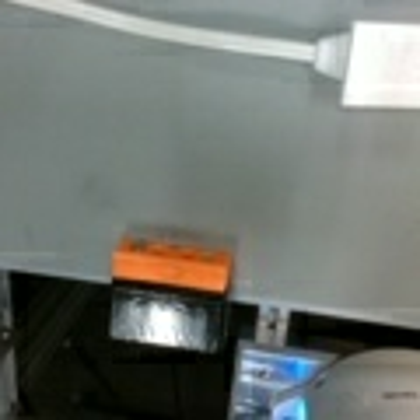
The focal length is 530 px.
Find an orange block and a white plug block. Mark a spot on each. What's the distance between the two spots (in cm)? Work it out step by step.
Orange block: pixel (145, 260), depth ~ 25.8 cm
White plug block: pixel (383, 57), depth ~ 19.8 cm
Offset in the image plane ~ 12.5 cm
Depth offset = 25.8 - 19.8 = 6.0 cm
Distance = sqrt(offset in the image plane**2 + depth offset**2) = sqrt(12.5**2 + 6.0**2) = 13.9 cm
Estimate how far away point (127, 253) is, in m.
0.259
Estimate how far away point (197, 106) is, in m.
0.239
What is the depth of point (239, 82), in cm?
23.3
